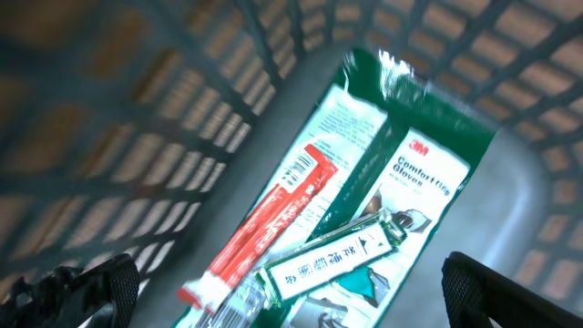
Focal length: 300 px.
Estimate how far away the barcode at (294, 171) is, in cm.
24.1
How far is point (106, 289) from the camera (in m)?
0.073
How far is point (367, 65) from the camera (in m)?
0.239
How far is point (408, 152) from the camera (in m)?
0.235
